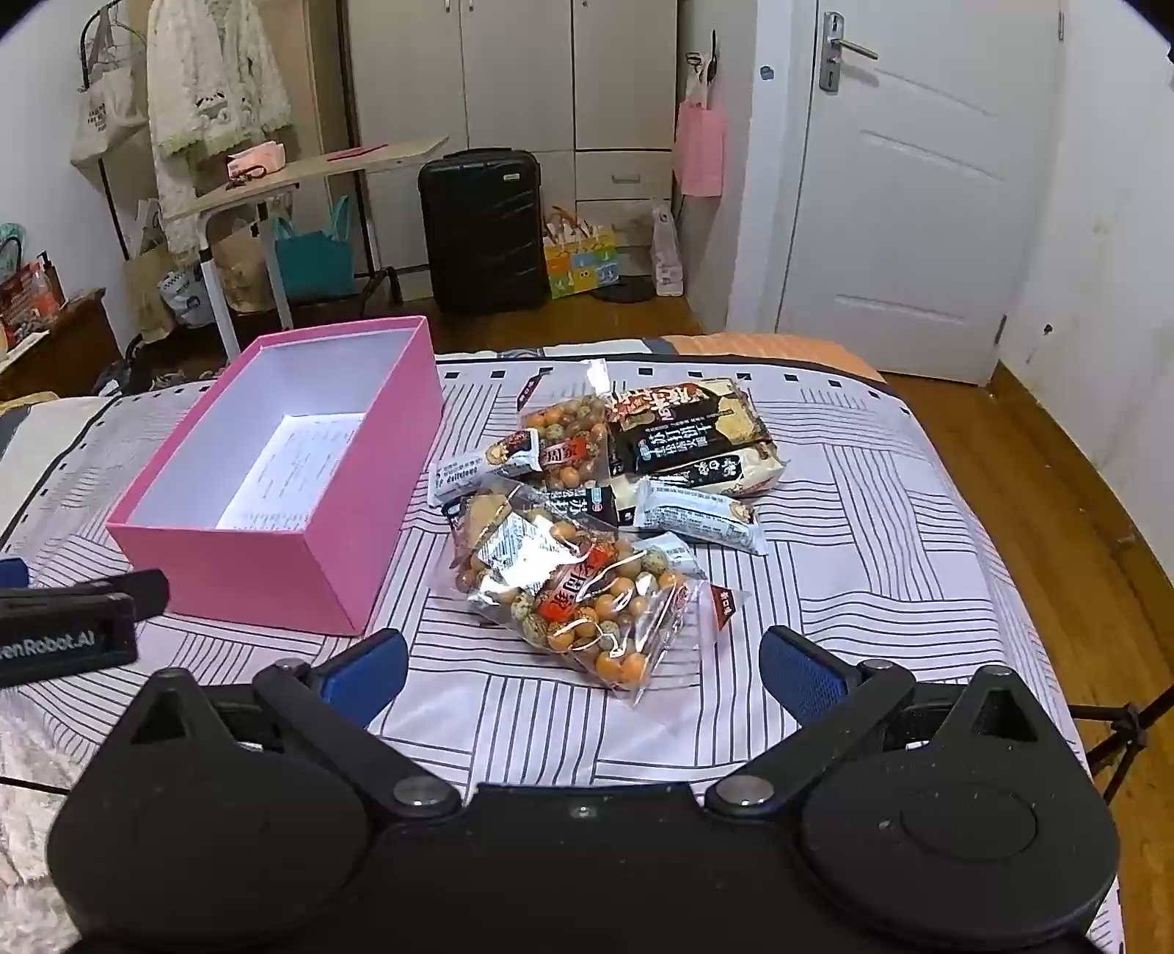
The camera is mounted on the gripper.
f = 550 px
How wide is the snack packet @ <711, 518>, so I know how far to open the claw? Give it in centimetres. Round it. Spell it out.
three centimetres

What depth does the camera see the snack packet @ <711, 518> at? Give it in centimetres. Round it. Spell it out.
thirty-nine centimetres

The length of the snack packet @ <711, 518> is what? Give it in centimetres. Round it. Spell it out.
ten centimetres

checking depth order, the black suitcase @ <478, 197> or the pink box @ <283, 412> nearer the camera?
the pink box

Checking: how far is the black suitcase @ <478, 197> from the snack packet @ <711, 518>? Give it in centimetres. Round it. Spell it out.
one hundred forty-one centimetres

